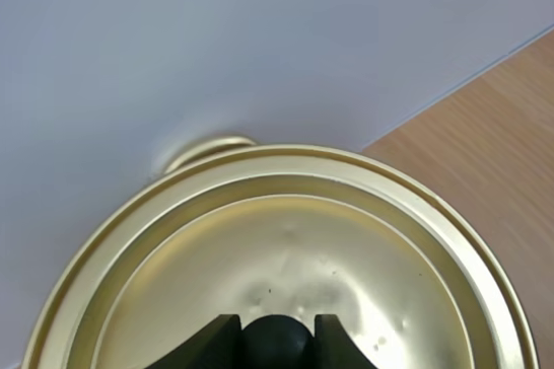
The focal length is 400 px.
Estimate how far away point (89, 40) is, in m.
0.115
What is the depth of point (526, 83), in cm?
29.7
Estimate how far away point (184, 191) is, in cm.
15.0
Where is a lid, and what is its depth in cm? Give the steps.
Location: (251, 230)
Edges: (65, 271), (525, 322)
Size in pixels = sqrt((525 - 65)^2 + (322 - 271)^2) = 463 px
Actual size: about 16.8 cm
Depth = focal length * actual size / size in pixels = 400 * 16.8 / 463 = 14.5 cm
